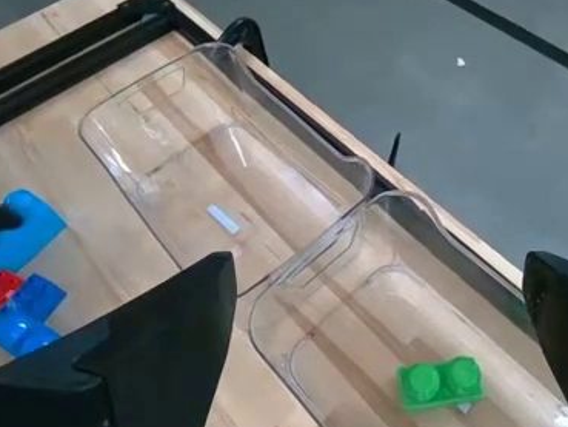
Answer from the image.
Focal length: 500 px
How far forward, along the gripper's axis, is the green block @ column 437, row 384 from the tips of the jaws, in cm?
20.9
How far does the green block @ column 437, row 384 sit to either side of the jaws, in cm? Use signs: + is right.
6.5
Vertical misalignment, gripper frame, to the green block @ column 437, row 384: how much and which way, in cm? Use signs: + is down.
22.0
